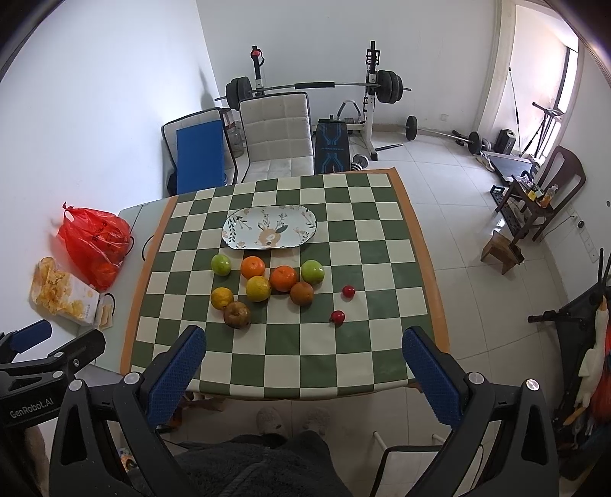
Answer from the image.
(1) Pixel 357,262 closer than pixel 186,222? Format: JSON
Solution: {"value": true}
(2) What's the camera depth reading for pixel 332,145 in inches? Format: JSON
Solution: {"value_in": 70.9}
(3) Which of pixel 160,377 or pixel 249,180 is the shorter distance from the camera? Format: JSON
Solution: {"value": "pixel 160,377"}
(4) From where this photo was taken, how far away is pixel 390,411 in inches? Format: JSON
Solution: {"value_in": 39.6}
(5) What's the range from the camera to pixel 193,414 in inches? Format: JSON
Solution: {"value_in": 41.2}
